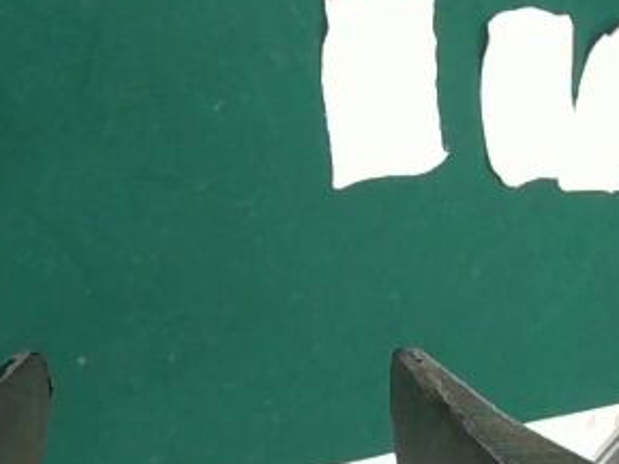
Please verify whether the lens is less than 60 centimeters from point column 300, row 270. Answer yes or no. Yes
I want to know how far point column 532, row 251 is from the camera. 36.1 centimeters
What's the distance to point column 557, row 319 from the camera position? 38.1 centimeters
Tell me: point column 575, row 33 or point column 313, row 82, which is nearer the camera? Point column 313, row 82
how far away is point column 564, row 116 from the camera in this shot 35.4 centimeters
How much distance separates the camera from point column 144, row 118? 24.2 centimeters
